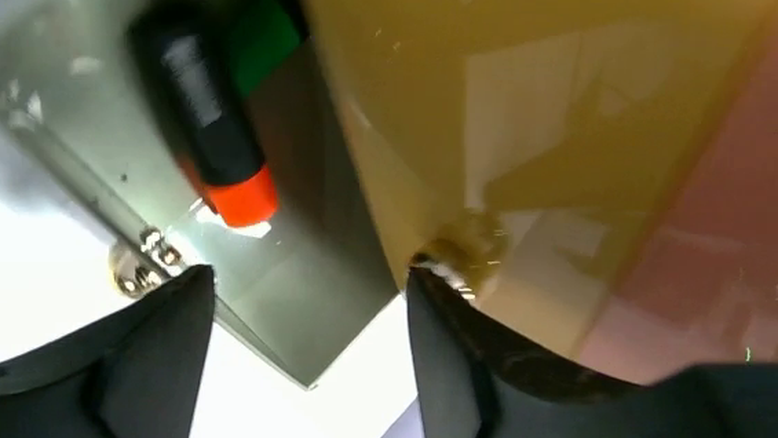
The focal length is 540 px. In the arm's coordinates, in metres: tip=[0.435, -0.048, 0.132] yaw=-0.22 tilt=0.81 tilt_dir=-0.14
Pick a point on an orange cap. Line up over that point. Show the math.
Orange cap: at (244, 204)
Where the gripper would land: (93, 106)
Error right in the picture ~ 0.028 m
Error up in the picture ~ -0.042 m
Picture right, in the arm's axes = (cos(yaw), sin(yaw)) = (cos(-0.22), sin(-0.22)) = (0.976, -0.218)
Picture up, in the arm's axes = (-sin(yaw), cos(yaw)) = (0.218, 0.976)
Move = error right * picture right + error up * picture up = 0.028 * (0.976, -0.218) + (-0.042) * (0.218, 0.976) = (0.018, -0.047) m
Goal = tip + move = (0.435, -0.048) + (0.018, -0.047) = (0.453, -0.095) m
Distance to move = sqrt(0.018**2 + (-0.047)**2) = 0.050 m
Lined up before moving (within 0.02 m)? 0.050 >= 0.02, so no
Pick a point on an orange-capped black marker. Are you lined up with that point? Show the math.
Orange-capped black marker: at (186, 77)
Where the gripper would land: (93, 106)
Error right in the picture ~ 0.017 m
Error up in the picture ~ 0.023 m
Picture right, in the arm's axes = (cos(yaw), sin(yaw)) = (cos(-0.22), sin(-0.22)) = (0.976, -0.218)
Picture up, in the arm's axes = (-sin(yaw), cos(yaw)) = (0.218, 0.976)
Move = error right * picture right + error up * picture up = 0.017 * (0.976, -0.218) + 0.023 * (0.218, 0.976) = (0.022, 0.019) m
Goal = tip + move = (0.435, -0.048) + (0.022, 0.019) = (0.457, -0.029) m
Distance to move = sqrt(0.022**2 + 0.019**2) = 0.029 m
Lined up (within 0.02 m)? 0.029 >= 0.02, so no
